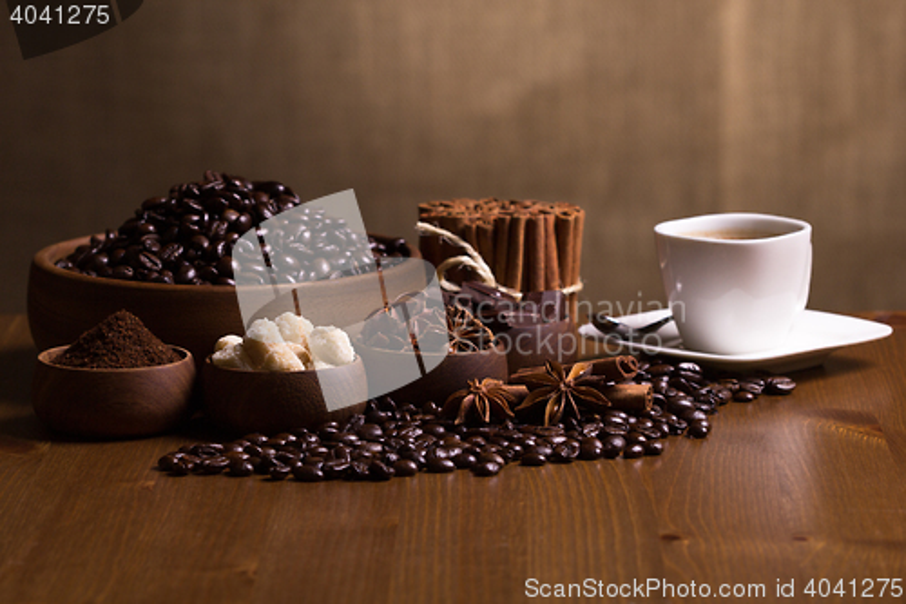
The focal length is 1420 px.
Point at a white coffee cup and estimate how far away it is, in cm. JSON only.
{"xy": [734, 278], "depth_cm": 66.7}
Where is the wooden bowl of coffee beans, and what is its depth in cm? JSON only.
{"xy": [176, 302], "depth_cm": 61.6}
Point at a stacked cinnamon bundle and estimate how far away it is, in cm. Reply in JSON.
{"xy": [510, 240], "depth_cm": 73.2}
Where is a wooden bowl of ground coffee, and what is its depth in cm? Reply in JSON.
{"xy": [113, 383], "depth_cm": 57.3}
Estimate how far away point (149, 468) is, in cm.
55.9
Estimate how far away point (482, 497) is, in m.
0.532
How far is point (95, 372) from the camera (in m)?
0.573
